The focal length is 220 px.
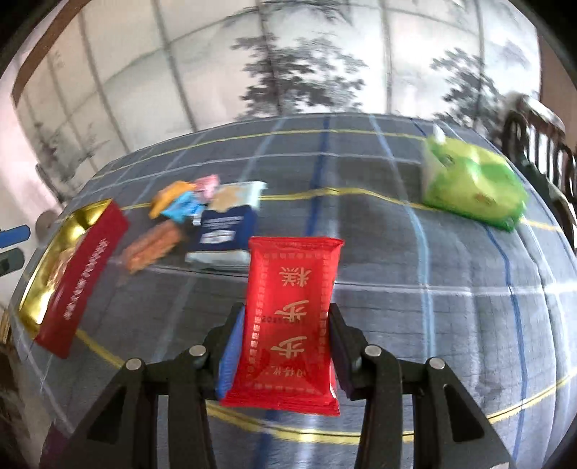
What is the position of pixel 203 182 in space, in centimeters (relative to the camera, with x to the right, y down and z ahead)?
(-10.3, -8.6, 26.0)

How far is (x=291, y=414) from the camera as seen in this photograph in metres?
0.107

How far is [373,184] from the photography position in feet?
0.780

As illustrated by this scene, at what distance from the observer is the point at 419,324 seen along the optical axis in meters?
0.128

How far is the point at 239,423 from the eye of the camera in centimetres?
10.6

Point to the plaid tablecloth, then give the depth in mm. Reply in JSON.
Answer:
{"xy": [450, 306], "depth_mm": 130}

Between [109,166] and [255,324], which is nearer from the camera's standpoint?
[255,324]

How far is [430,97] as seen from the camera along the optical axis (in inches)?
26.20

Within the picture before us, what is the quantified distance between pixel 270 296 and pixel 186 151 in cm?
45.2

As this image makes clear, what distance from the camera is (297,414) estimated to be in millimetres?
107

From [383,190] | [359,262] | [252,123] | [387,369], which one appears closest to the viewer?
[387,369]

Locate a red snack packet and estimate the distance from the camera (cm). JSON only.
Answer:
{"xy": [292, 313], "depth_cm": 11.5}

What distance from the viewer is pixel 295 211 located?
225 mm

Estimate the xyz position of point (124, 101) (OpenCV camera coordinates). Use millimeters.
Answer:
(-887, -825, 782)

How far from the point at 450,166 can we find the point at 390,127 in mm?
258

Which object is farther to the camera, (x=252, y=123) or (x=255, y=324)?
(x=252, y=123)

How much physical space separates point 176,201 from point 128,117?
1223 millimetres

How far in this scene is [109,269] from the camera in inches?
8.72

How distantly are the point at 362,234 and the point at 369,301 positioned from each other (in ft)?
0.212
